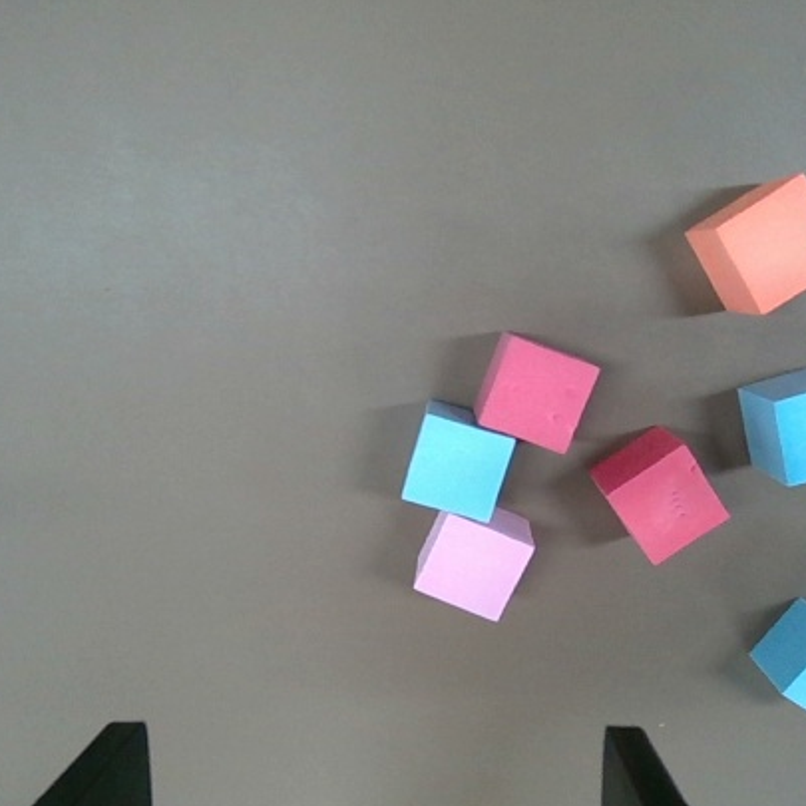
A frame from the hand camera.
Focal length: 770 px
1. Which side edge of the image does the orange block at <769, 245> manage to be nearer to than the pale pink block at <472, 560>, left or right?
Right.
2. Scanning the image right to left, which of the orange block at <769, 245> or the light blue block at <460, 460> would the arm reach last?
The light blue block.
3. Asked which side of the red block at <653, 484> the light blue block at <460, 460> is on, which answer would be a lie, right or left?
Right.
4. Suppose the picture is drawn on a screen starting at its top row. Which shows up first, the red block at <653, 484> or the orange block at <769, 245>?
The orange block.
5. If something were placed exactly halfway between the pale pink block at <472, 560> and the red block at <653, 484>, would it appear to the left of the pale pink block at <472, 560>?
No.
